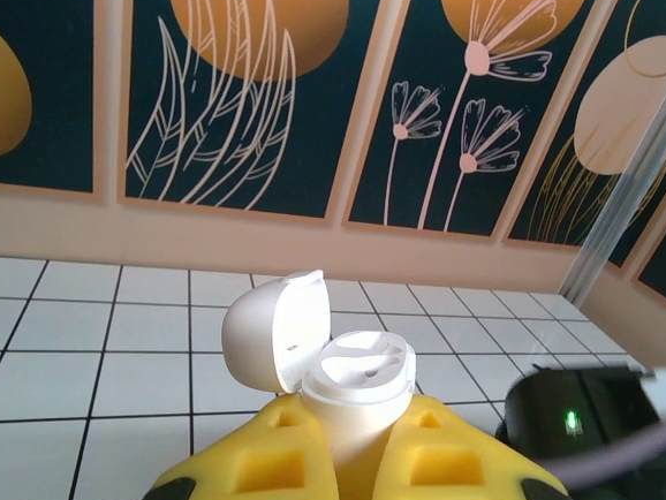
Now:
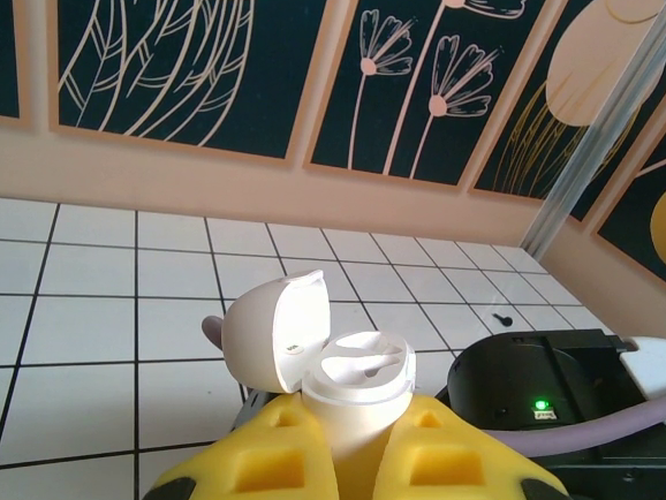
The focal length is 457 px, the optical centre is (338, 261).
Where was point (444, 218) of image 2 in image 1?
[479, 268]
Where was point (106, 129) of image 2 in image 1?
[165, 199]
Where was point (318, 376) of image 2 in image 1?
moved
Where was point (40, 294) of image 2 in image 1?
[107, 351]
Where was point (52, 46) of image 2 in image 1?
[123, 132]
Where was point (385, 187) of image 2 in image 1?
[420, 240]
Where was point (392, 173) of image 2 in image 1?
[426, 227]
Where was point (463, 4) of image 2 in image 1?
[487, 71]
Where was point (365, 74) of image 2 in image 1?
[398, 138]
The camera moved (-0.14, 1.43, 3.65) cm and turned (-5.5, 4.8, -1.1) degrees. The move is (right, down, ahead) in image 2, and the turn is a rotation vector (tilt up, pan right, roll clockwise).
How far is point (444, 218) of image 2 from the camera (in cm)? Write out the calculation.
Match in image 1: (479, 268)
Lens distortion: small
Without the rotation = (479, 268) rotated by (5.5, -4.8, 1.1) degrees = (439, 227)
Disparity in y = 227 − 218 = 9 px, too small to triangulate
Depth by eye ≈ 91.4 cm
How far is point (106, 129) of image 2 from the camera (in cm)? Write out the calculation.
Match in image 1: (165, 199)
Lens distortion: small
Without the rotation = (165, 199) rotated by (5.5, -4.8, 1.1) degrees = (118, 147)
Disparity in y = 147 − 129 = 18 px
Pixels from centre = 147 − 261 = -114 px
Depth = (focal length × move down − pixels from centre × move ahead) ÷ disparity = (457 × 1.43 − (-114) × 3.65) ÷ 18 = (653.51 − (-416.1)) ÷ 18 = 1069.61 ÷ 18 = 59.4 cm
